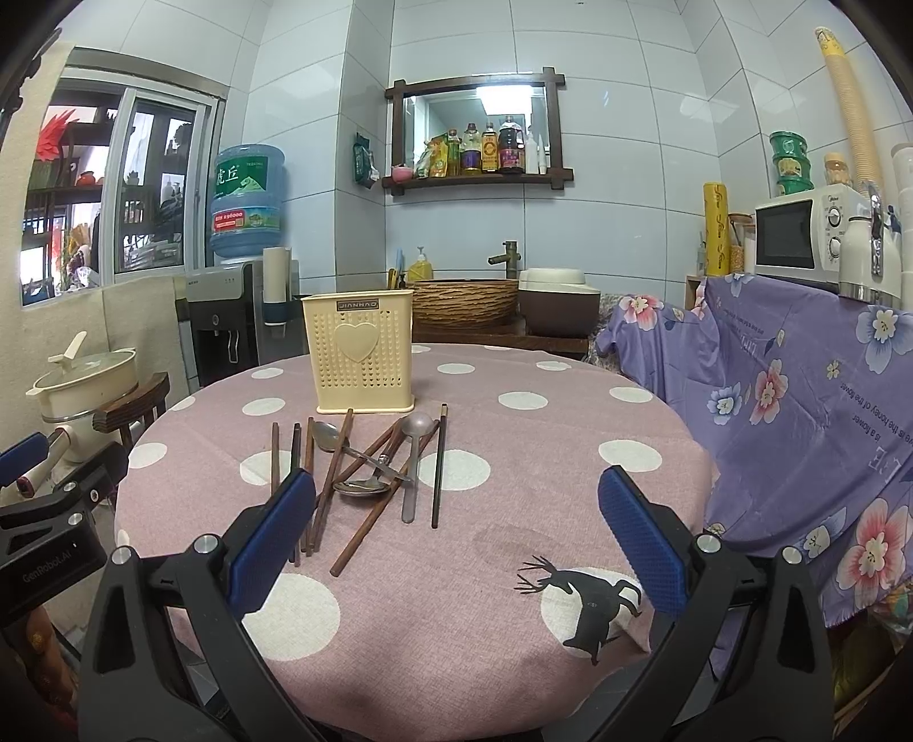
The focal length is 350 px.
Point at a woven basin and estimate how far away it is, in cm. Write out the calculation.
Location: (439, 302)
Opposite edges: (465, 280), (465, 326)
Size in the image = 326 - 280 = 46 px
Real size ≈ 13.7 cm
Depth = focal length * real size / size in the image = 350 * 13.7 / 46 = 104.2 cm
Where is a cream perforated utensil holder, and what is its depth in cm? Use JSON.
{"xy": [359, 333], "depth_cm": 41.9}
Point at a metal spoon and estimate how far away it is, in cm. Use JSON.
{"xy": [416, 423], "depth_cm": 37.8}
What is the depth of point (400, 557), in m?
0.21
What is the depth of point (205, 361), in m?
0.99
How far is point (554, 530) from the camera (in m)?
0.23
